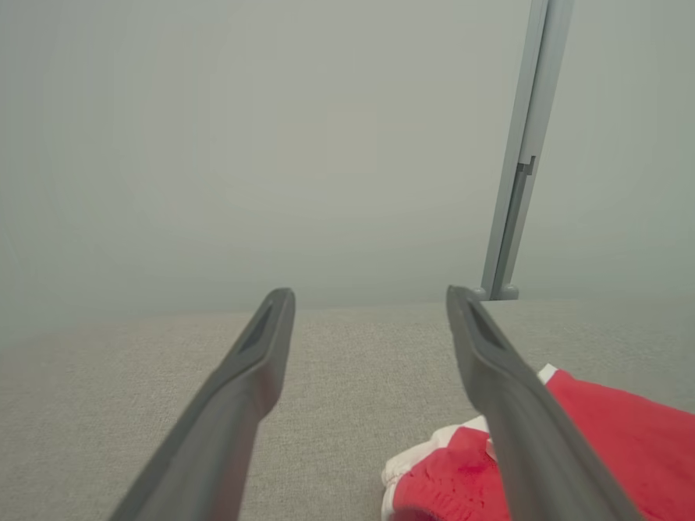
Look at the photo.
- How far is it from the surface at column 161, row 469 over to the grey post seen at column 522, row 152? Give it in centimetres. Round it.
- Around 75 cm.
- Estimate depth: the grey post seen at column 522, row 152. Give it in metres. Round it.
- Around 0.69 m.
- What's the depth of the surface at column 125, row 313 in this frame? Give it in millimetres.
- Around 691 mm.
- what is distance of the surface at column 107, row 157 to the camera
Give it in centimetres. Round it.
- Around 60 cm.
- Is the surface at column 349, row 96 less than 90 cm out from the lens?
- Yep.
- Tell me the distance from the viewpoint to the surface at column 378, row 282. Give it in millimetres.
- Around 736 mm.
